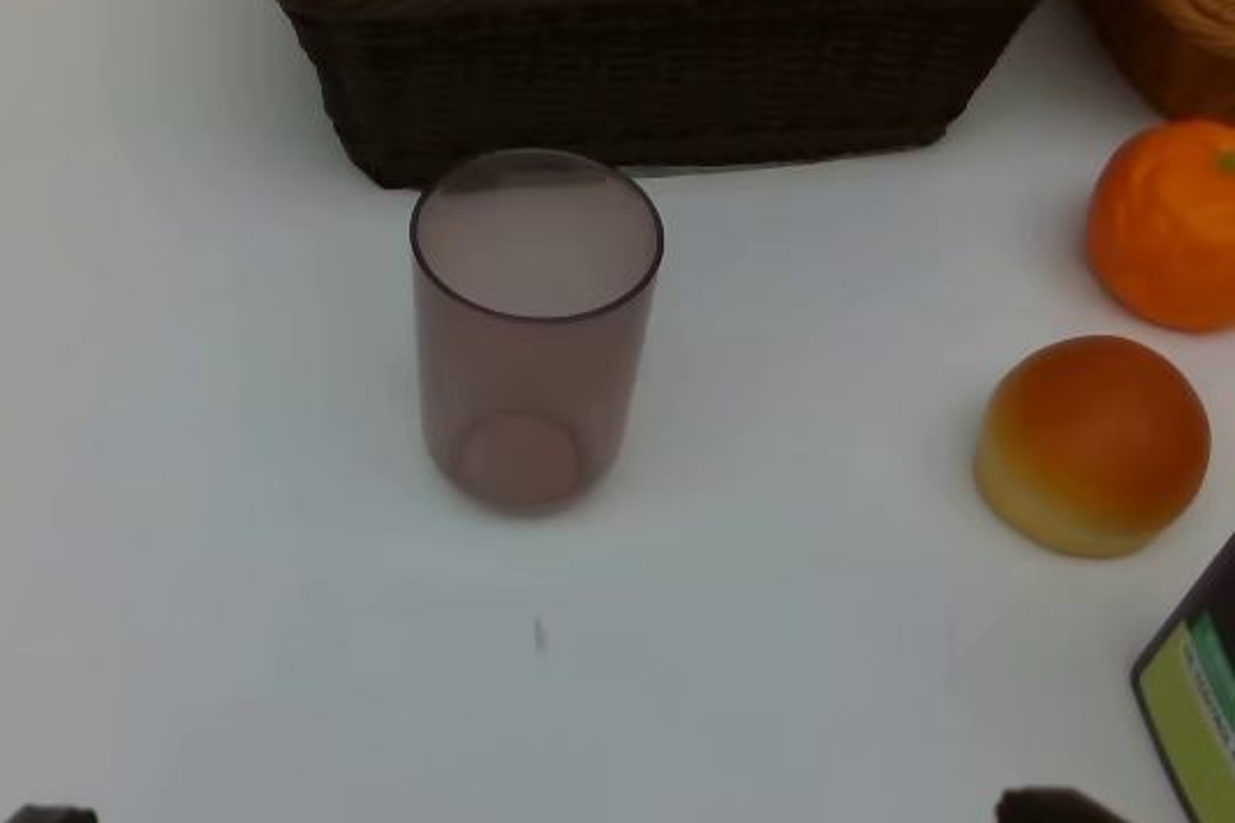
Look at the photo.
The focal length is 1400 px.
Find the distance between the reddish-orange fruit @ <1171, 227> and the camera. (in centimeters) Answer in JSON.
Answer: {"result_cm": 47.0}
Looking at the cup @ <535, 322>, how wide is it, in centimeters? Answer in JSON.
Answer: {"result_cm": 6.2}
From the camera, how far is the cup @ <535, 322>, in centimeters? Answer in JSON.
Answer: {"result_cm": 35.2}
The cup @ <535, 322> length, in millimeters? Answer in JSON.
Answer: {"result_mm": 107}
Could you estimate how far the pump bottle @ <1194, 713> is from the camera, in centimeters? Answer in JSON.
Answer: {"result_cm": 36.6}
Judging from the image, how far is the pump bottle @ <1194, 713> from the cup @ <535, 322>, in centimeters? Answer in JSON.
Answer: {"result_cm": 19.8}
